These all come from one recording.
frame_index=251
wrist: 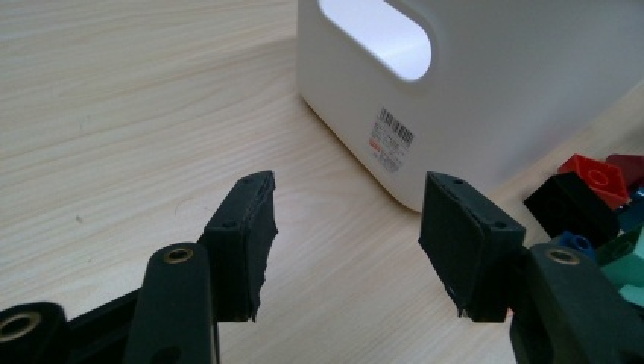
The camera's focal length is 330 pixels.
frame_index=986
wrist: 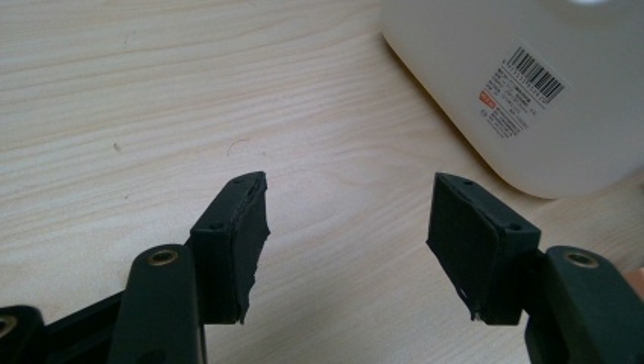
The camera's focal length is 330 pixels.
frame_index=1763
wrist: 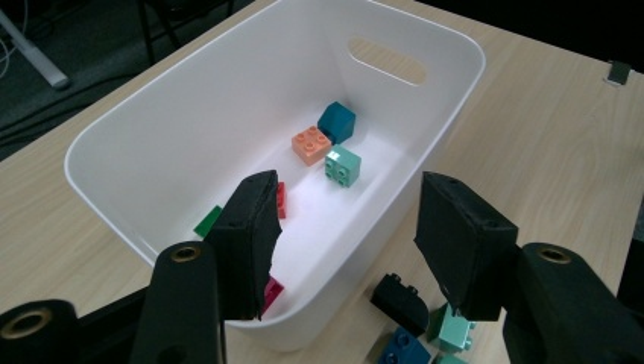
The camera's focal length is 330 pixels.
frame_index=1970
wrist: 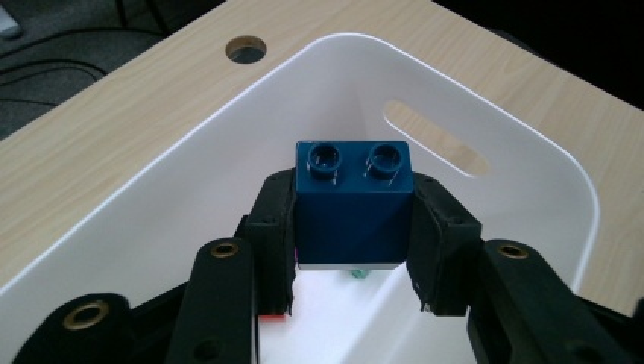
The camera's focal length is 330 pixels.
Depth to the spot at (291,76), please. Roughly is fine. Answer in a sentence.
The camera is 202 millimetres from the spot at (291,76).

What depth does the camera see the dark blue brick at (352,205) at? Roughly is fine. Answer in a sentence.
It's 91 millimetres away.

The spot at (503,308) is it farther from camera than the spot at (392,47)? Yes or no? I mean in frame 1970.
No

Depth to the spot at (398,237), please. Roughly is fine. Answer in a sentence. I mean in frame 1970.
The depth is 95 millimetres.

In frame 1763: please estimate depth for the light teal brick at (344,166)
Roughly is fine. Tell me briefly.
321 millimetres from the camera.

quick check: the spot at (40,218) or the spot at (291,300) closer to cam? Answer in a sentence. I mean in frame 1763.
The spot at (291,300) is closer.

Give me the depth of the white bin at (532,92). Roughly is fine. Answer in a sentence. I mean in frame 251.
It's roughly 130 millimetres from the lens.

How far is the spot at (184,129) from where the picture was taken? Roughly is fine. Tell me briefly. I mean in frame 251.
Around 239 millimetres.

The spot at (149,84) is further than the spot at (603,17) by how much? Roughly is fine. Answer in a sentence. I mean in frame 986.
The spot at (149,84) is 77 millimetres farther back.

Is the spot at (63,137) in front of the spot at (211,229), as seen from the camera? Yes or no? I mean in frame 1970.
No

